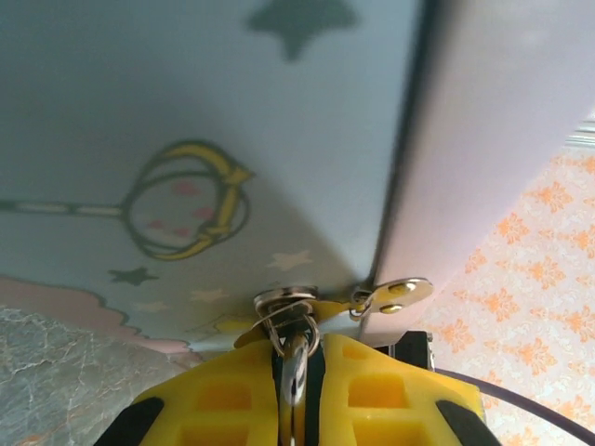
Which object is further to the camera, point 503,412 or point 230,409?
point 503,412

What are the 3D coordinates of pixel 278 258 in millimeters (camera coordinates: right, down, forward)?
(-2, 6, 62)

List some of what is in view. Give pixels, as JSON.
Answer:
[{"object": "tin", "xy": [185, 139]}]

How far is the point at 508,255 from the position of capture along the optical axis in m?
0.65

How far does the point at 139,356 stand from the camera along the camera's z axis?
0.19m

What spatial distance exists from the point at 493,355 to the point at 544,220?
257 mm

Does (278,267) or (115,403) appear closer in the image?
(278,267)

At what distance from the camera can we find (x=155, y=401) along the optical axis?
0.204 feet

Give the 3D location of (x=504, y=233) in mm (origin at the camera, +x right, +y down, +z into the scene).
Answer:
(386, 18, 663)

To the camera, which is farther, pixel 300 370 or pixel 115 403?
pixel 115 403

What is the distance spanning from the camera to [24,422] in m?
0.13

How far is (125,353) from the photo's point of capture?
0.576 ft

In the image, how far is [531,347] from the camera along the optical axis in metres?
0.60

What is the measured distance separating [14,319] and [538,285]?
725 millimetres

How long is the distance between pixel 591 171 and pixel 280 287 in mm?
795

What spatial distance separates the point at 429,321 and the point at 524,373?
16.5 cm

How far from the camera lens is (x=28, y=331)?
0.418 ft

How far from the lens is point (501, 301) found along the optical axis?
0.63m
